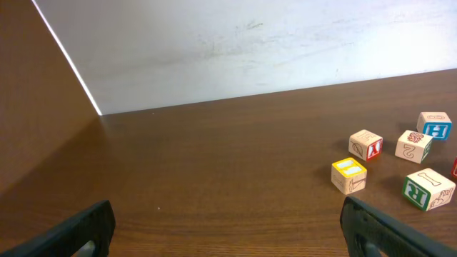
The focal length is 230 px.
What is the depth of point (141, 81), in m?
0.655
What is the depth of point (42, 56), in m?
0.576
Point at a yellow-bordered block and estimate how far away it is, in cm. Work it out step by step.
Pixel: (348, 170)
Endpoints: (332, 181), (366, 169)
Apparent size = √((366 - 332)² + (181 - 169)²) = 36 px
True size ≈ 4.3 cm
Distance = focal length · true size / apparent size = 230 · 4.3 / 36 = 27.5 cm
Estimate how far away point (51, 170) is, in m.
0.491
